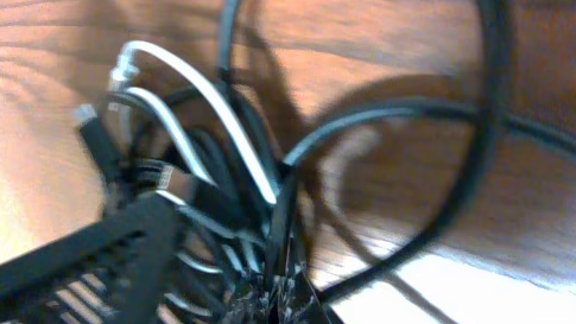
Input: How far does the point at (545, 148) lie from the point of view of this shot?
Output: Maybe 8.2 centimeters.
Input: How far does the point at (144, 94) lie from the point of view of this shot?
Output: Maybe 15.3 centimeters.
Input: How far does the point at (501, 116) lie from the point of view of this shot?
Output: Maybe 8.5 centimeters.
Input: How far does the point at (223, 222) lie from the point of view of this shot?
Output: Maybe 12.8 centimeters.
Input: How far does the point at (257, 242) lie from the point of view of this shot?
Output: Maybe 13.0 centimeters.
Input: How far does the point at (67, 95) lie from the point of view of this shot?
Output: Maybe 20.5 centimeters.
